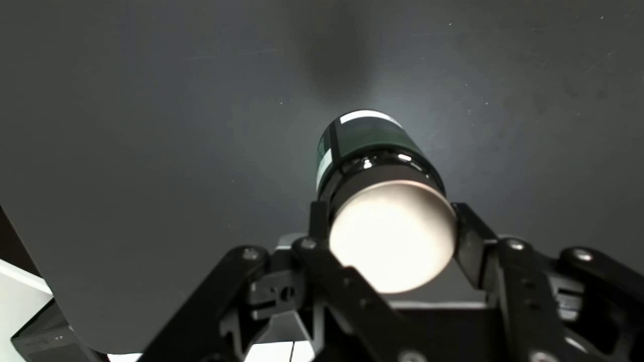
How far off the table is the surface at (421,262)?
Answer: 253 mm
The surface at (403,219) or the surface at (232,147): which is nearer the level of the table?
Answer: The surface at (232,147)
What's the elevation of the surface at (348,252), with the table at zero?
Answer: 255 mm
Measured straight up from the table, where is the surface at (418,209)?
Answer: 251 mm
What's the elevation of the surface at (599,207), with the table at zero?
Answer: 0 mm
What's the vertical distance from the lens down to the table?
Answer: 387 mm
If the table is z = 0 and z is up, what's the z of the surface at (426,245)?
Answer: 252 mm
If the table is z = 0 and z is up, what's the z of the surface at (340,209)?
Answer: 253 mm
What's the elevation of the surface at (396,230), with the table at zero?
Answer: 252 mm
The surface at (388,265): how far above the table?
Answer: 254 mm
